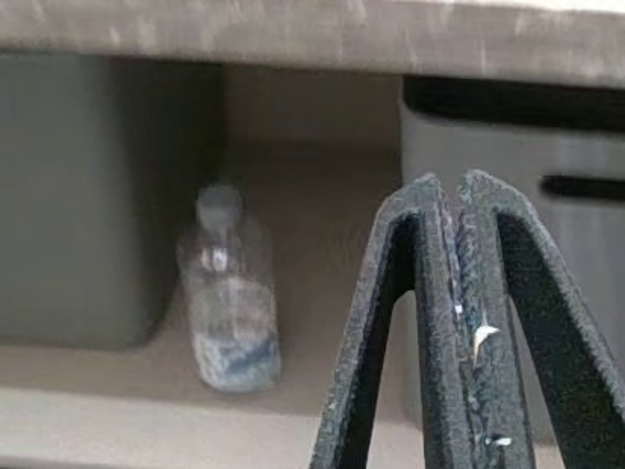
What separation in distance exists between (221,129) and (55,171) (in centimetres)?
31.4

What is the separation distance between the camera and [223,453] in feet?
2.484

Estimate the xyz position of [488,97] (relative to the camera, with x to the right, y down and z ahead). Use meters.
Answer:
(0.106, -0.084, 0.584)

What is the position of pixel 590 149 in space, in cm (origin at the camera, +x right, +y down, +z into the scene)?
(16.1, -5.0, 55.0)

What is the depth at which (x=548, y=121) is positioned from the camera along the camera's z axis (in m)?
0.570

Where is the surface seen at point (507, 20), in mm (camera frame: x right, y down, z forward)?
(83, -92, 409)

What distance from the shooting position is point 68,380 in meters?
0.814

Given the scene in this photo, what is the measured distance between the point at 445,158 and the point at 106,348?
39.5 cm

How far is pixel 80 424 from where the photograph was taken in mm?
780

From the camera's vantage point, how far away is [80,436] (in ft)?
2.535

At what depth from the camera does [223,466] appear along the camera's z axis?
0.747 meters

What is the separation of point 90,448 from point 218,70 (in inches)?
15.36

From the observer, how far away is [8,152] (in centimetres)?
69.2

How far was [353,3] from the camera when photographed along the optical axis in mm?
415

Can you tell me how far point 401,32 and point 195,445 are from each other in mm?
447

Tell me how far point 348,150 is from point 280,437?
0.390 meters

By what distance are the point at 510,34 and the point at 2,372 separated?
57.3 centimetres

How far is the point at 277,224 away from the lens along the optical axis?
0.966m
